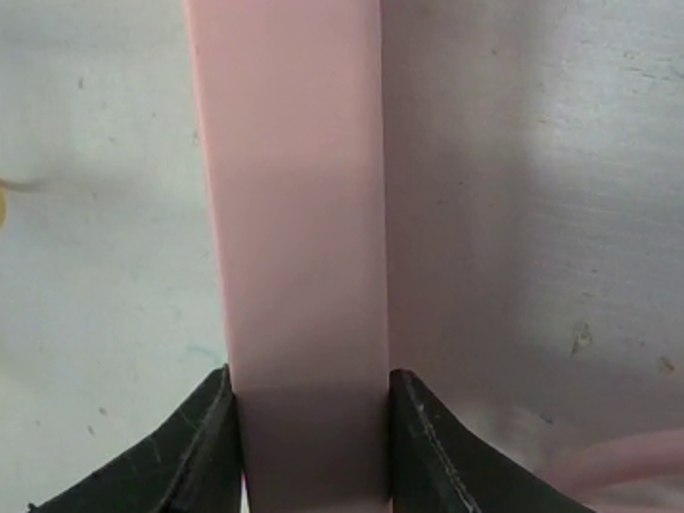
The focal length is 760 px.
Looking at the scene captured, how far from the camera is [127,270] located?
0.205 metres

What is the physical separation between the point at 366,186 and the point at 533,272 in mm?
39

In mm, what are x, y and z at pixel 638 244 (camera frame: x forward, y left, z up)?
(121, -47, 2)

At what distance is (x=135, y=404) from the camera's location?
0.752ft

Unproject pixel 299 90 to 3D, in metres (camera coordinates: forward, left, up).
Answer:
(0.106, 0.006, 0.023)

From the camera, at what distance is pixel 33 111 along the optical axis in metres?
0.202

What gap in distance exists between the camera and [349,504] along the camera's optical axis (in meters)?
0.080

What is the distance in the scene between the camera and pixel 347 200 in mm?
112

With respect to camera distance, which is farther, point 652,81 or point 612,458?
point 612,458

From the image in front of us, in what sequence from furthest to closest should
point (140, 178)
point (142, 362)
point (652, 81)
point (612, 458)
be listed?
1. point (142, 362)
2. point (140, 178)
3. point (612, 458)
4. point (652, 81)

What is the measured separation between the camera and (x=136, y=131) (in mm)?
181

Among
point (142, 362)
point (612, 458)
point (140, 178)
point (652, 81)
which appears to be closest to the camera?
point (652, 81)

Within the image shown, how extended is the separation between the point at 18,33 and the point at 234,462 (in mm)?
146

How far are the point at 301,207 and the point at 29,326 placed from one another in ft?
0.564

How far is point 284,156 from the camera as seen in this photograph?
10.9 cm

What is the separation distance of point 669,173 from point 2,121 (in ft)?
0.580

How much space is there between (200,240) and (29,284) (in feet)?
0.287

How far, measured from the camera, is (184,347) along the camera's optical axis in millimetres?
203

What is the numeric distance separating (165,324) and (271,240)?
100 mm

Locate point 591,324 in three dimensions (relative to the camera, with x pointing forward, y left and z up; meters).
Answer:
(0.131, -0.043, -0.012)

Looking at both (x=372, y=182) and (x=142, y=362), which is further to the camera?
(x=142, y=362)

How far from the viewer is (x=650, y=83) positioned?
0.365ft

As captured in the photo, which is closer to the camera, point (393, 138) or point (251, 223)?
point (251, 223)
